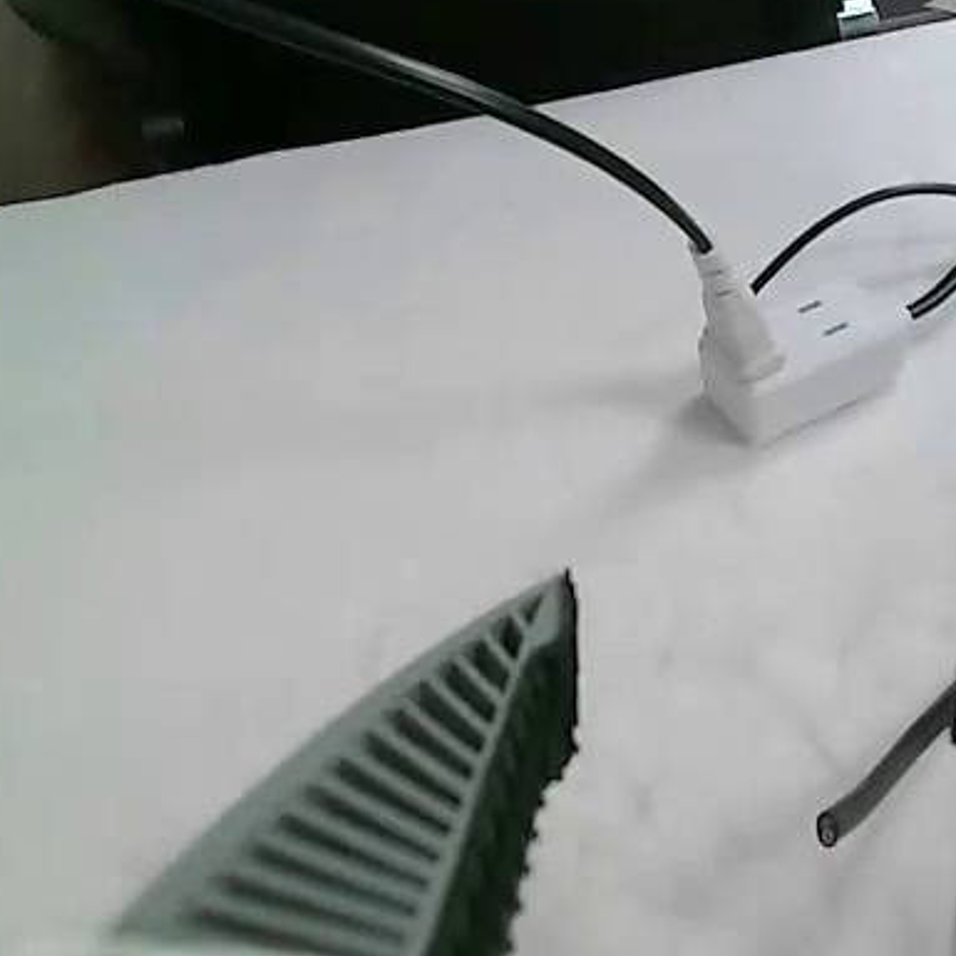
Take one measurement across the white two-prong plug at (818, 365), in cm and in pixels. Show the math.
Actual size ~ 5.4 cm
Edges: (701, 340), (890, 381)
Size in pixels = sqrt((890 - 701)**2 + (381 - 340)**2) = 193 px
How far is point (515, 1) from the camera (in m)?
0.586
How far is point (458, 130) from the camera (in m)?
0.456
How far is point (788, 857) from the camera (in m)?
0.208
